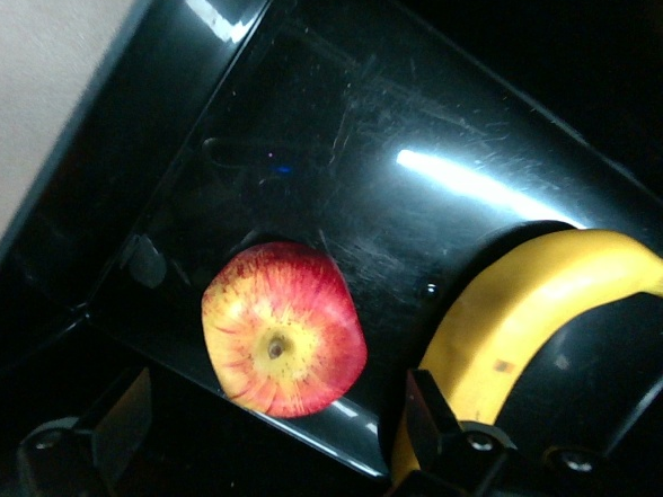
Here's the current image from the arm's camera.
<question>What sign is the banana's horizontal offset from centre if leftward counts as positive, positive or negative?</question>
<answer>negative</answer>
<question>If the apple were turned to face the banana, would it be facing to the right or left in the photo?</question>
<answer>right</answer>
